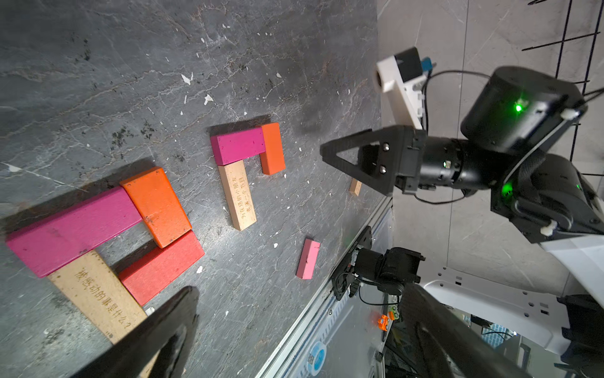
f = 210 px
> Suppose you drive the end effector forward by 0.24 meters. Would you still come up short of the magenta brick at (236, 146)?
No
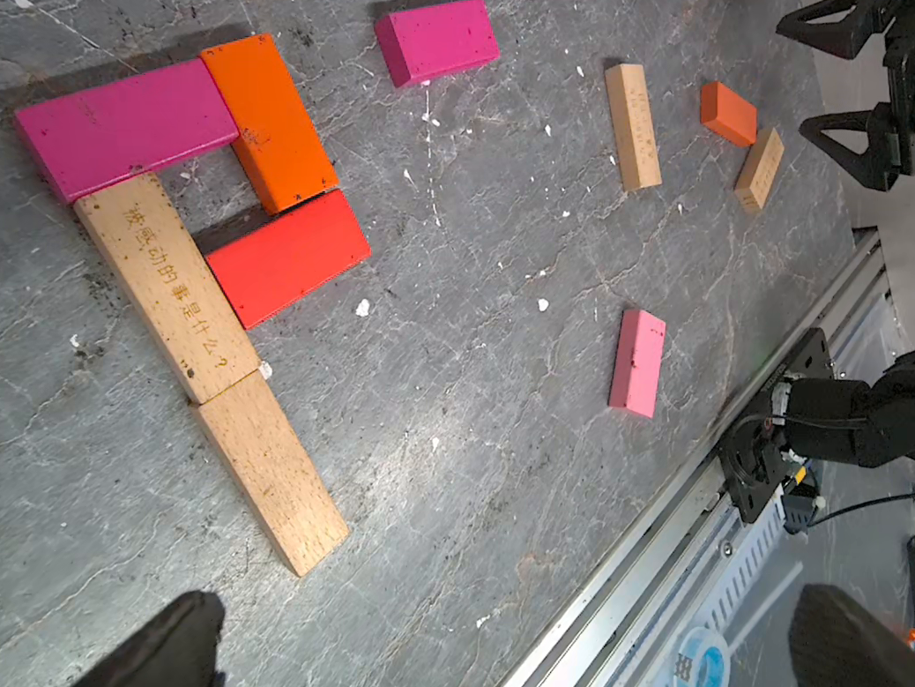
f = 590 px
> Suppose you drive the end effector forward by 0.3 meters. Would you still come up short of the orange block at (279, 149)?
No
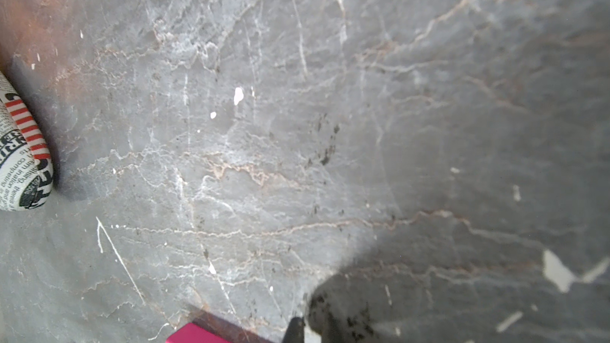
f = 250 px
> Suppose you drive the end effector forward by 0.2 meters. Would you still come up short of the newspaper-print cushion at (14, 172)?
No
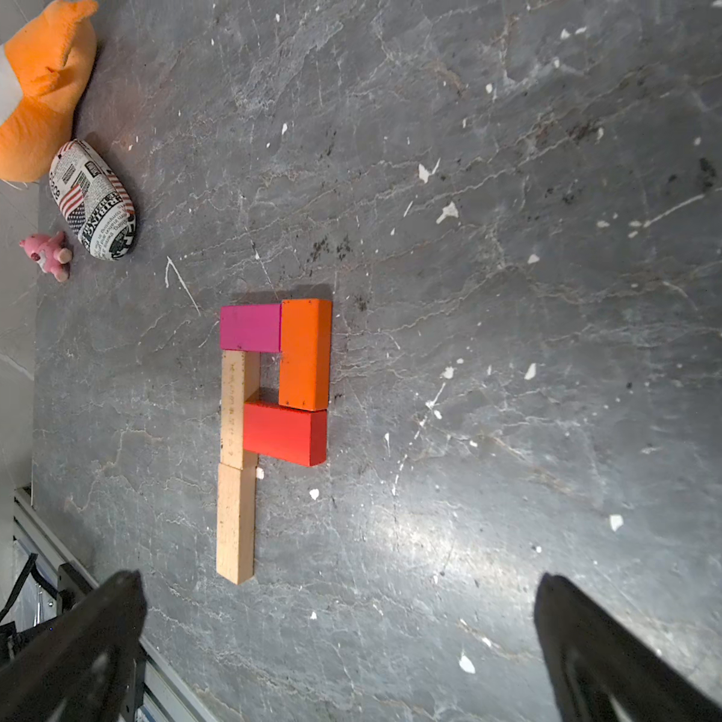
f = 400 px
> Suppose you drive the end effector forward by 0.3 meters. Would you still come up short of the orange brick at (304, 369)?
No
